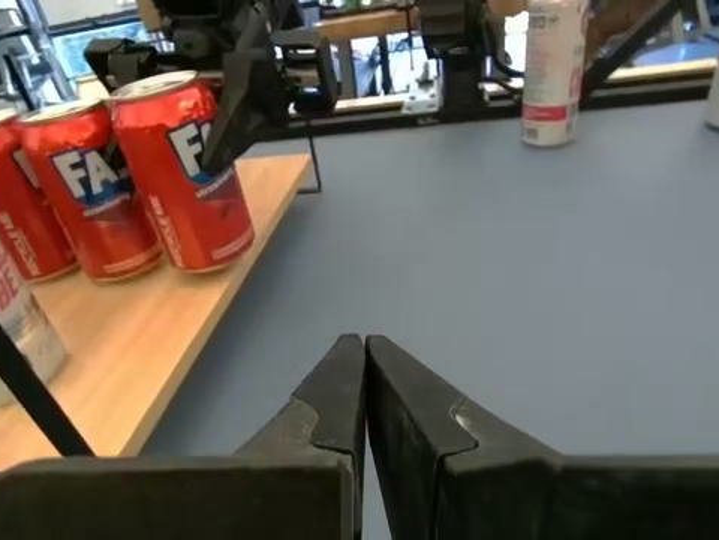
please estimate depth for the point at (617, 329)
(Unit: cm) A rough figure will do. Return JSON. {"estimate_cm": 32}
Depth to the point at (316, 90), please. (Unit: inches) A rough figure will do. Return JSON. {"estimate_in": 13}
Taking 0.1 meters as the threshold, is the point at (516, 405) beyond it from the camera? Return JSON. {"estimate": true}
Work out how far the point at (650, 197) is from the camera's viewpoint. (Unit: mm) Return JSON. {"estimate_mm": 453}
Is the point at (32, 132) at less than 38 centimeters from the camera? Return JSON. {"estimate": true}
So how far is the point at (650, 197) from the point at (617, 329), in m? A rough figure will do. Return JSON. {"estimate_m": 0.20}
